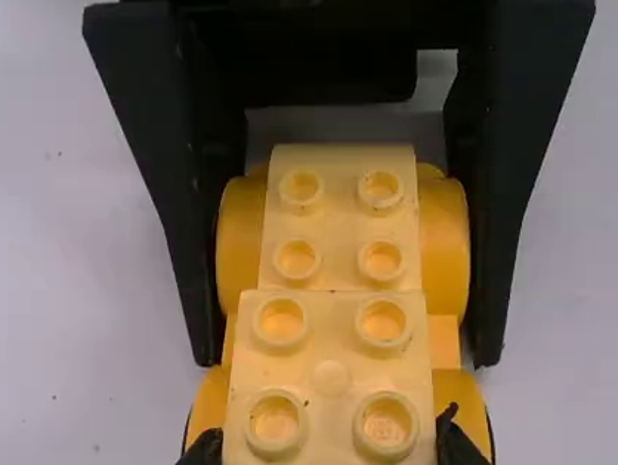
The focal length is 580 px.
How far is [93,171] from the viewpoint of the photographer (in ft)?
0.59

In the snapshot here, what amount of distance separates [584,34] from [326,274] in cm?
6.5

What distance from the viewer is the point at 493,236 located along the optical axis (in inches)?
4.65

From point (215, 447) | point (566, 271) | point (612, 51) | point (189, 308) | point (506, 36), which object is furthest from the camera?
point (612, 51)

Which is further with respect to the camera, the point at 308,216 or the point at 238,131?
the point at 238,131

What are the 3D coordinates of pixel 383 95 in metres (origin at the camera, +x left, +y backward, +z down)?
(-0.021, -0.159, -0.037)

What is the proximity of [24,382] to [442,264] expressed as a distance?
109 mm

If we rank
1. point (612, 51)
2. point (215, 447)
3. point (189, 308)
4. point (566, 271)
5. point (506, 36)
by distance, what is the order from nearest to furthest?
point (215, 447), point (506, 36), point (189, 308), point (566, 271), point (612, 51)

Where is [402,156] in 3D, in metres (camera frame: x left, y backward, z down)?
(-0.020, -0.124, -0.016)

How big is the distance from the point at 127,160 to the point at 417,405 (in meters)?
0.13

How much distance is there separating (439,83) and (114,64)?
0.11 meters

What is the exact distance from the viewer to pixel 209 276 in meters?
0.13

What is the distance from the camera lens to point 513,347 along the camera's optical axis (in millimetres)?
143

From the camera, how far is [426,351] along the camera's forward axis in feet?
0.30

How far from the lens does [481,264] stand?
121 millimetres

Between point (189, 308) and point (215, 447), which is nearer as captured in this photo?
point (215, 447)

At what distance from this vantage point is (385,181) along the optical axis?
0.12 m

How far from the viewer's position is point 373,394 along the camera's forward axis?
87 millimetres

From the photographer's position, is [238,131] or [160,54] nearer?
[160,54]

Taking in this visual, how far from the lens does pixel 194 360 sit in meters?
0.15

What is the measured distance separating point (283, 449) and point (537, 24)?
8.4cm

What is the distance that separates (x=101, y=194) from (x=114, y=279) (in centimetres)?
2.9

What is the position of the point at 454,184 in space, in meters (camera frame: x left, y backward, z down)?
(-0.032, -0.127, -0.011)
